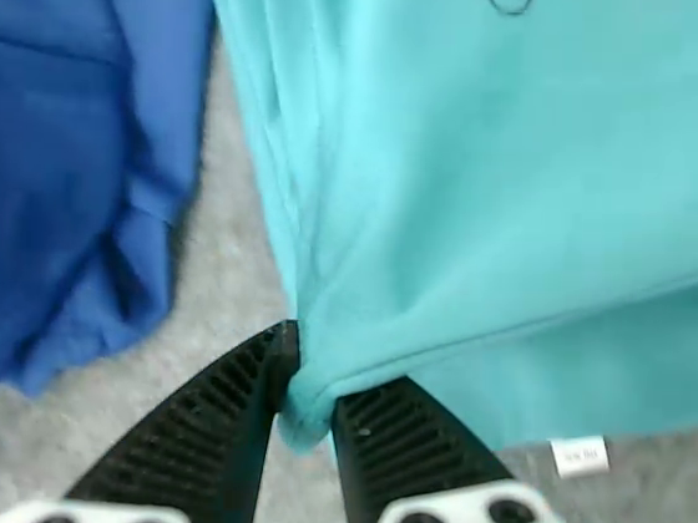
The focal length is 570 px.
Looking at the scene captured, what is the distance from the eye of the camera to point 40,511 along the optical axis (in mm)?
72

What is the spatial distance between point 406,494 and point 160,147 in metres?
0.109

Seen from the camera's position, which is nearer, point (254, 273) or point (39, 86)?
point (39, 86)

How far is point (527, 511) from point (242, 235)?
104 millimetres

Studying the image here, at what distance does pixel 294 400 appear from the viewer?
0.383 feet

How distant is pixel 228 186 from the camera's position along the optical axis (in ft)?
0.509

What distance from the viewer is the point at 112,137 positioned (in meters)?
0.142

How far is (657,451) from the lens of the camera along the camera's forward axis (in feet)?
0.551

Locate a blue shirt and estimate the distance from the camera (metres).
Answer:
(57, 140), 0.131 metres

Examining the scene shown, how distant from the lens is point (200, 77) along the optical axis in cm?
14.9

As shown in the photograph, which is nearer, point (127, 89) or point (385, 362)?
point (385, 362)

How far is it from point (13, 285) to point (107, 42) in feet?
0.212

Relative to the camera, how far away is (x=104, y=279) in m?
0.149

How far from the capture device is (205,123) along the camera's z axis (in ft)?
0.500

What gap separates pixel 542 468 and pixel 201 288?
112mm

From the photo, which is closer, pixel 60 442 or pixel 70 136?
pixel 70 136

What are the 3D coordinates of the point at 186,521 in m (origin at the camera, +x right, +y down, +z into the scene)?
(-0.021, 0.033, 0.073)

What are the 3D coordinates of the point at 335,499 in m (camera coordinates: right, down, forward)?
(-0.004, 0.071, 0.172)
